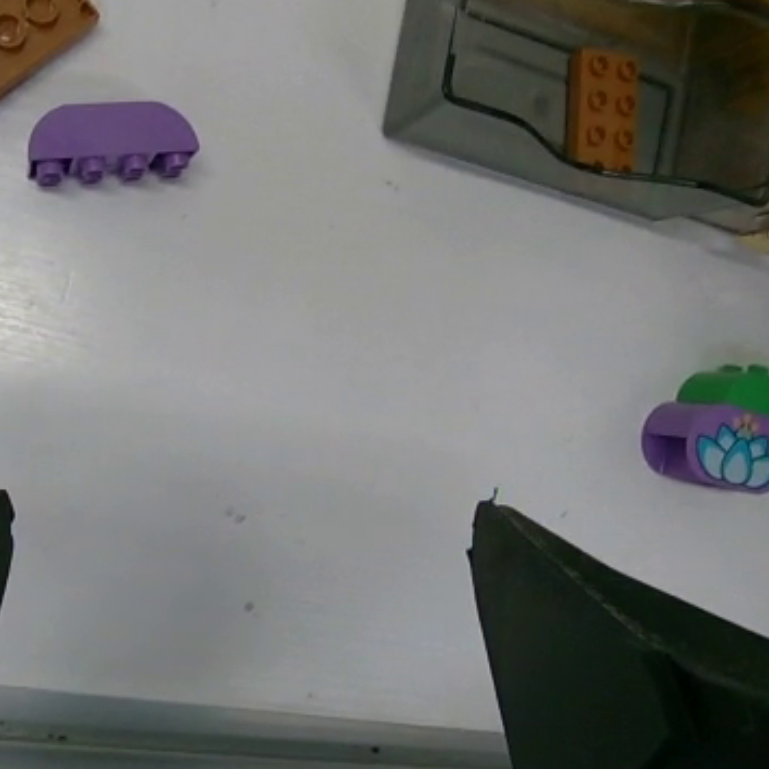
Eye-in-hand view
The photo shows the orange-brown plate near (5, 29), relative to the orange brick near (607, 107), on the left.
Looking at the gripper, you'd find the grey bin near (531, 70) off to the right in this shot.
